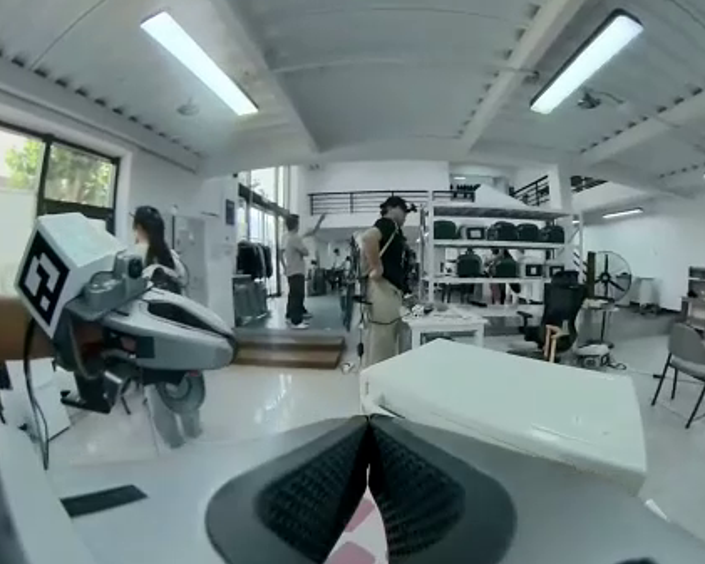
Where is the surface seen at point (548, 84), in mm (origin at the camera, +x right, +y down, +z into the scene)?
(1432, -1515, 1287)

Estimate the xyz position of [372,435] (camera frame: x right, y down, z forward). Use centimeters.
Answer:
(0.8, 6.6, 9.7)

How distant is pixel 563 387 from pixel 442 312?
1.784 metres

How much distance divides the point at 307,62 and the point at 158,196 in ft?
7.507

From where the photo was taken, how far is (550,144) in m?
2.634

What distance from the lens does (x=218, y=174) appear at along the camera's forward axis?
329.7 cm

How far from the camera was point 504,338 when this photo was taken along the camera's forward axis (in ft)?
8.442

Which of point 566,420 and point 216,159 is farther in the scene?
point 216,159

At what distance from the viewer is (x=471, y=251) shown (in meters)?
2.856

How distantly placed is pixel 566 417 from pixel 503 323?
2.829m

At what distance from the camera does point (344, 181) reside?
13.776 ft

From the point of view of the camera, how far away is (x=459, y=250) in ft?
9.468

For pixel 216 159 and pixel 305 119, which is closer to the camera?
pixel 305 119

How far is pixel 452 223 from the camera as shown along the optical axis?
2.631 m

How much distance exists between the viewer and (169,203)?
9.124 ft

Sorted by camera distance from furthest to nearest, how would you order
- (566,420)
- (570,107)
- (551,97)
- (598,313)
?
(598,313)
(570,107)
(551,97)
(566,420)

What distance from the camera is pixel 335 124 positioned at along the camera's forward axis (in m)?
2.693

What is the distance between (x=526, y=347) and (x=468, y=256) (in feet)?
3.944

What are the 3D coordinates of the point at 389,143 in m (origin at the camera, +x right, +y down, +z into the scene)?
(0.462, -1.833, 3.051)

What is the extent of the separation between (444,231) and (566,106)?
1.971 meters

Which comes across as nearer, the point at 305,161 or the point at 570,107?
the point at 570,107

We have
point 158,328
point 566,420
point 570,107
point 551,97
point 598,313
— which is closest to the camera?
point 158,328

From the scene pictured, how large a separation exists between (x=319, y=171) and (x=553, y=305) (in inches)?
157.37
